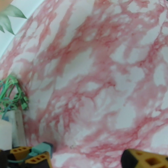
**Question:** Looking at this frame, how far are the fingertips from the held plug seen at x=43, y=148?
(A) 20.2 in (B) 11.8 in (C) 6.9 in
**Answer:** (C)

